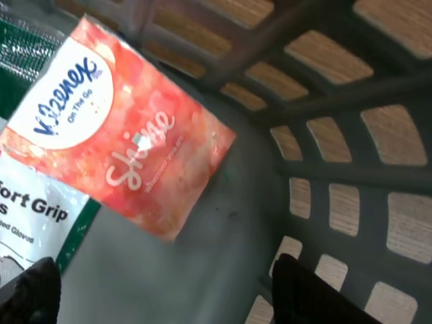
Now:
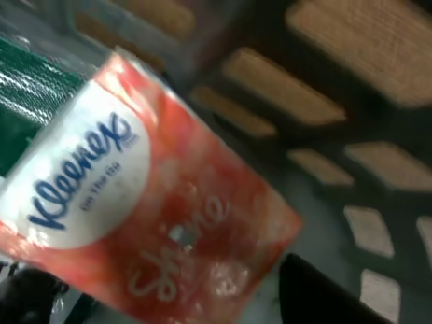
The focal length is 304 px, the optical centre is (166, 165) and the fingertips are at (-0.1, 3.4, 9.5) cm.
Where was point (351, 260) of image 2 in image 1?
[282, 174]
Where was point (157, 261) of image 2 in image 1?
[125, 159]
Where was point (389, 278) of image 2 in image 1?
[304, 178]
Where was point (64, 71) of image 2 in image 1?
[53, 43]
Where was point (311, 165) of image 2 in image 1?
[238, 96]
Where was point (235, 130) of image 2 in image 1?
[181, 74]
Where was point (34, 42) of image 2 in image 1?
[31, 23]
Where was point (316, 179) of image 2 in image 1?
[247, 108]
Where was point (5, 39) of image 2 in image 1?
[10, 23]
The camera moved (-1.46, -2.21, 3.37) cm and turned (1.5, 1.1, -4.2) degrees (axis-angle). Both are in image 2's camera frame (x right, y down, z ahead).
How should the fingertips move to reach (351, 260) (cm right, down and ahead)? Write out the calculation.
Same point in image 1: (282, 174)
Lens distortion: small
With the camera's turn undone = (282, 174) rotated by (-1.5, -1.1, 4.2) degrees = (274, 190)
Disparity in x = 274 - 351 = -77 px
Pixels from centre = 274 - 166 = 108 px
Depth = (focal length · move right - pixels from centre · move ahead) / disparity = (304 · (-1.46) - 108 · 3.37) / (-77) = (-443.84 - 363.96) / (-77) = -807.8 / (-77) = 10.5 cm
Right of the camera = (x - centre x) · depth / focal length = (351 - 166) · 10.5 / 304 = 6.4 cm
Down from the camera = (y - centre y) · depth / focal length = (260 - 165) · 10.5 / 304 = 3.3 cm
Offset = (right, down, depth) - fingertips = (6.4, 3.3, 10.5) - (-0.1, 3.4, 9.5) = (6.5, -0.1, 1.0) cm
Between the fingers? no
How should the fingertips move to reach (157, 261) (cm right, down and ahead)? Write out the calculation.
Same point in image 1: (125, 159)
Lens distortion: small
With the camera's turn undone = (125, 159) rotated by (-1.5, -1.1, 4.2) degrees = (119, 164)
Disparity in y = 164 - 261 = -97 px
Pixels from centre = 164 - 165 = -1 px
Depth = (focal length · move down - pixels from centre · move ahead) / disparity = (304 · (-2.21) - (-1) · 3.37) / (-97) = (-671.84 - (-3.37)) / (-97) = -668.47 / (-97) = 6.9 cm
Right of the camera = (x - centre x) · depth / focal length = (157 - 166) · 6.9 / 304 = -0.2 cm
Down from the camera = (y - centre y) · depth / focal length = (261 - 165) · 6.9 / 304 = 2.2 cm
Offset = (right, down, depth) - fingertips = (-0.2, 2.2, 6.9) - (-0.1, 3.4, 9.5) = (-0.1, -1.2, -2.6) cm
Between the fingers? no
